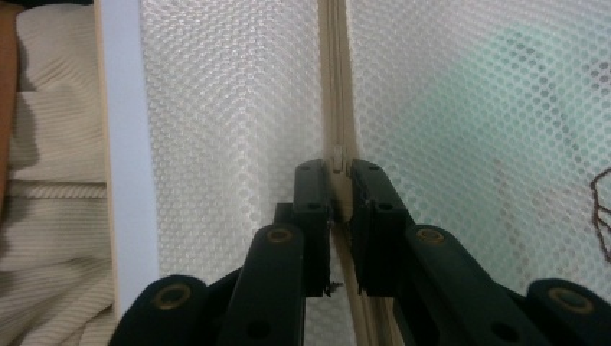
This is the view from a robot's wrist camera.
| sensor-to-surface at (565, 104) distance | 13.5 centimetres |
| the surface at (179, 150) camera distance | 13.3 centimetres |
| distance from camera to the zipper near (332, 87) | 11.9 centimetres |
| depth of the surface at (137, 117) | 13.5 centimetres |
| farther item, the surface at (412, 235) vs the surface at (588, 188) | the surface at (588, 188) |
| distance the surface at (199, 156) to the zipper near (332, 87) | 6.2 centimetres |
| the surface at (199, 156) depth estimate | 13.2 centimetres |
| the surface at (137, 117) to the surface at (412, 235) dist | 12.2 centimetres |
